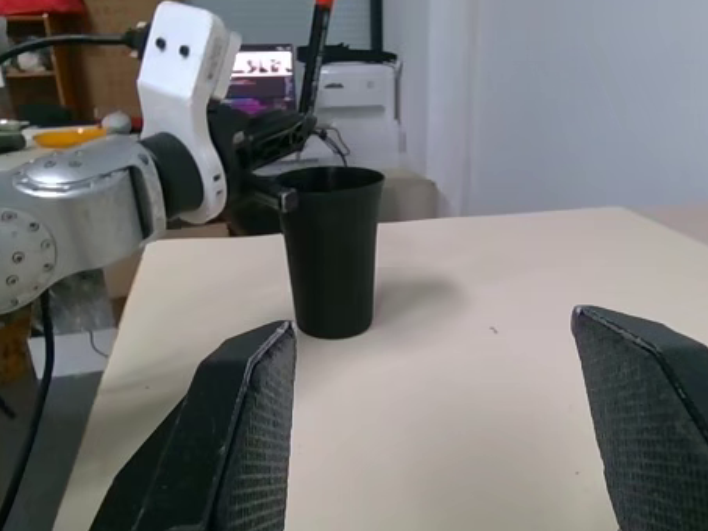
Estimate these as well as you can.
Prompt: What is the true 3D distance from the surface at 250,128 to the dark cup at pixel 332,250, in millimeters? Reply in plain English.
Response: The straight-line distance between the surface at 250,128 and the dark cup at pixel 332,250 is 96 mm.

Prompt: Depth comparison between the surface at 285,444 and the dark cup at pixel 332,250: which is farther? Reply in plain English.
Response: Comparing the dark cup at pixel 332,250 and the surface at 285,444, the more distant object is the dark cup at pixel 332,250.

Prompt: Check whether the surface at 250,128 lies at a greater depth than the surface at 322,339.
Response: No.

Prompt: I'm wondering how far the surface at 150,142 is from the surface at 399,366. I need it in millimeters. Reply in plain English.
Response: The estimated distance from the surface at 150,142 to the surface at 399,366 is 210 mm.

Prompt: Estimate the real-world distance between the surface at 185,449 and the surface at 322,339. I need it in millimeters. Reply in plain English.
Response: A straight line from the surface at 185,449 to the surface at 322,339 would be 394 mm long.

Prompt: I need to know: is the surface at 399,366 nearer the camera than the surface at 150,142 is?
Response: No.

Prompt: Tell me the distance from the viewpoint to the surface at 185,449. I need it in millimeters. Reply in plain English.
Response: The depth at the surface at 185,449 is 65 mm.

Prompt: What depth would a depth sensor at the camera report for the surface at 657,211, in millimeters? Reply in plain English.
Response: The surface at 657,211 is at a depth of 755 mm.

